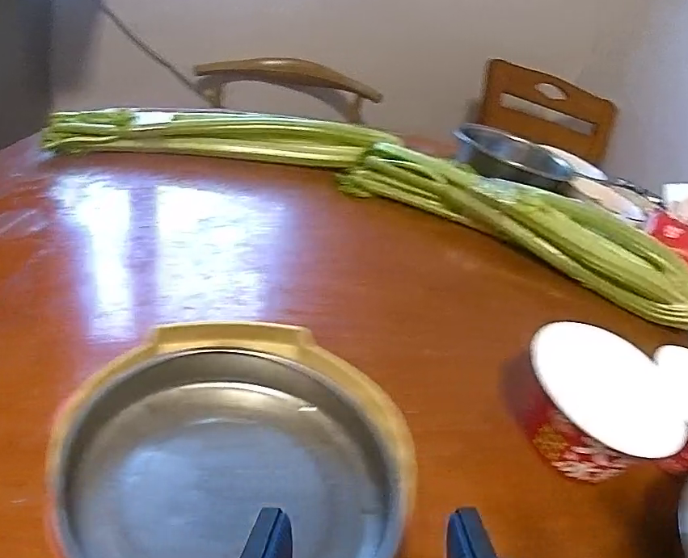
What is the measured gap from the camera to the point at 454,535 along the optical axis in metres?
0.101

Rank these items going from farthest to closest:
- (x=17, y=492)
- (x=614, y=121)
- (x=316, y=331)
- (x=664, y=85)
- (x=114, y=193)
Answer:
(x=614, y=121), (x=664, y=85), (x=114, y=193), (x=316, y=331), (x=17, y=492)

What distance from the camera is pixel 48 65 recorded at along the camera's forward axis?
43.23 inches

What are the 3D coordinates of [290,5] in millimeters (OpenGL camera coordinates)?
(-151, 761, -1204)

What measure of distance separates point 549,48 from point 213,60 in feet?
3.242

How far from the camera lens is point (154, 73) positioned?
1.236m

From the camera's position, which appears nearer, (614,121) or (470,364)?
(470,364)

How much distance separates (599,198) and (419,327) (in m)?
0.429

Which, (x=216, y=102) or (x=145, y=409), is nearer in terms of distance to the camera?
(x=145, y=409)

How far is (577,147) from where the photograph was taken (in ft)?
4.214

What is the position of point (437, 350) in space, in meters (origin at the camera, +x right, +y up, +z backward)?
(0.065, -0.048, -0.336)

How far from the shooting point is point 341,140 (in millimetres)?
551

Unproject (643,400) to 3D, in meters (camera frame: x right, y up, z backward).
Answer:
(0.183, -0.066, -0.257)

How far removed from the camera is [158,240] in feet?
1.260

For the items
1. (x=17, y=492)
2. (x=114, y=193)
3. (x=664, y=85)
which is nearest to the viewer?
(x=17, y=492)

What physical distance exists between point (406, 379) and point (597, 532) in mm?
152

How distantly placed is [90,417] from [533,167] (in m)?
0.620

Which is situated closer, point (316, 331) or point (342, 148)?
point (316, 331)

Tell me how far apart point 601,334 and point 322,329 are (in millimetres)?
190

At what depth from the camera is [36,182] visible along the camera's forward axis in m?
0.444

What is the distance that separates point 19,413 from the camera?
22.4cm

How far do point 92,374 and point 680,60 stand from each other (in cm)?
142.2

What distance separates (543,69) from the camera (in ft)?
4.564
